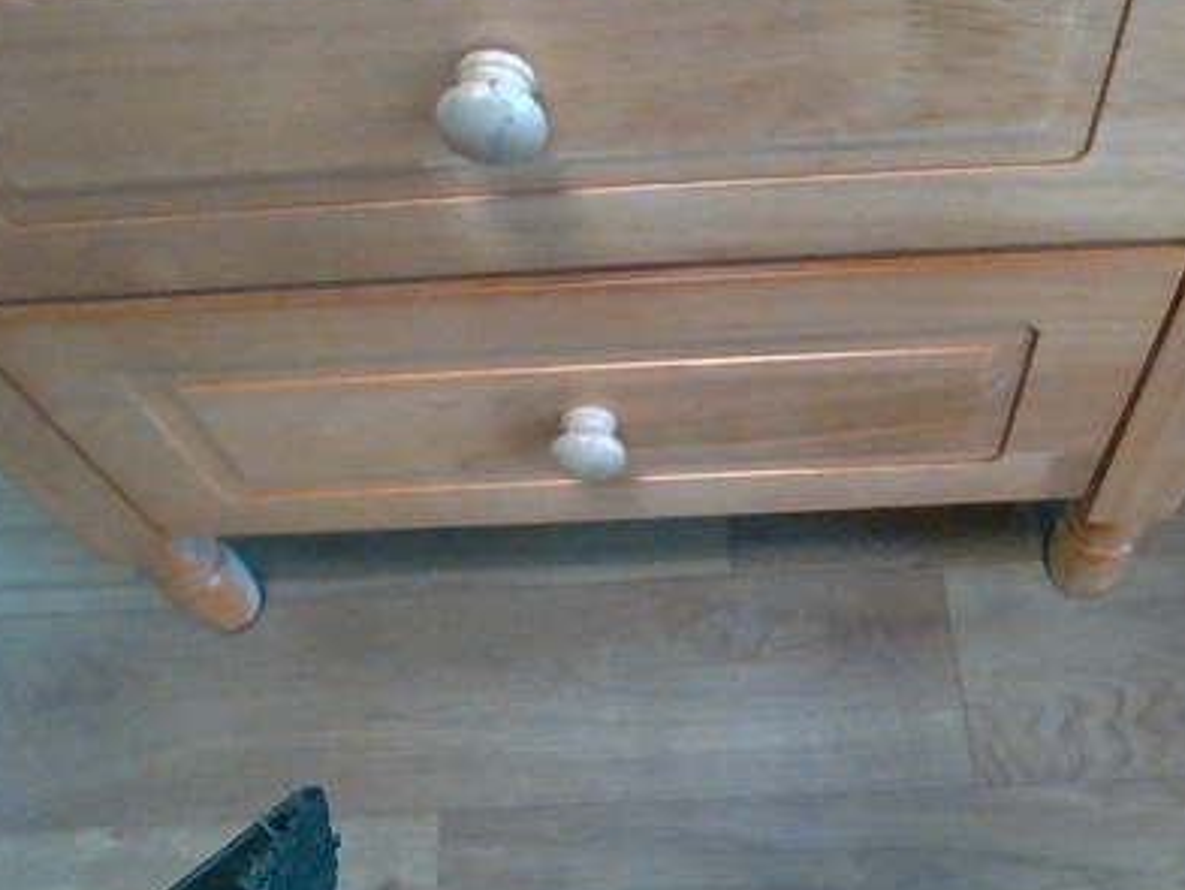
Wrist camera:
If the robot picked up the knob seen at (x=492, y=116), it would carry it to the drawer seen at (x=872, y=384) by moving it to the right in the frame.
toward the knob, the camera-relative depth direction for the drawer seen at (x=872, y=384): closer
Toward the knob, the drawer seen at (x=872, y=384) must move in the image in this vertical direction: up.
